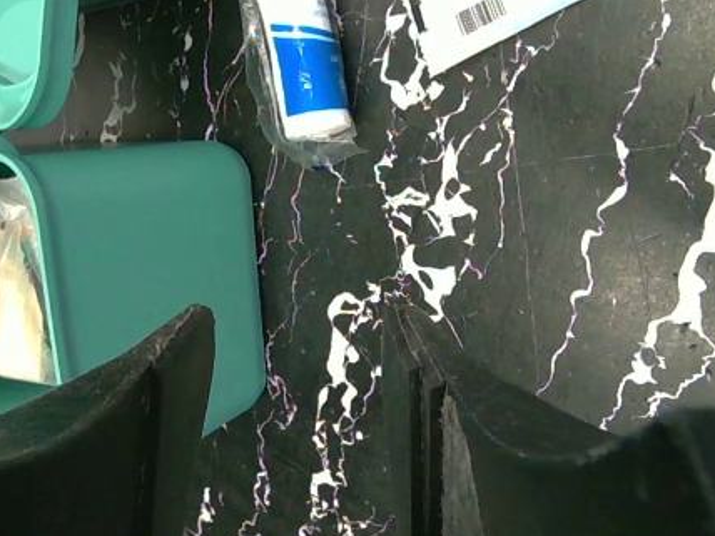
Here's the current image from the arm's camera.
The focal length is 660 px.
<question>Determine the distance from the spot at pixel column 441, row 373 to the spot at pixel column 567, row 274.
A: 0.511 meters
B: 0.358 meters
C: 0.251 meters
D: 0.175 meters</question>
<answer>D</answer>
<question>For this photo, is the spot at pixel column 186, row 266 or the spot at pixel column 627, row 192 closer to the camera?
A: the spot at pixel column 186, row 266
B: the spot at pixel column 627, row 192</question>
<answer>B</answer>
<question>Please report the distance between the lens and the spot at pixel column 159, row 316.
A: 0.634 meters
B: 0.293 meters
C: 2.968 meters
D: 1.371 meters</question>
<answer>B</answer>
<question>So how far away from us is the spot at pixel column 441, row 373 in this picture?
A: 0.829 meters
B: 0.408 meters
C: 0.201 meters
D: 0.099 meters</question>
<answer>D</answer>
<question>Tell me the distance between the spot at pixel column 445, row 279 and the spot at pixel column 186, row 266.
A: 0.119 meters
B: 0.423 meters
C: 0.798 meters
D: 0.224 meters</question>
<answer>A</answer>
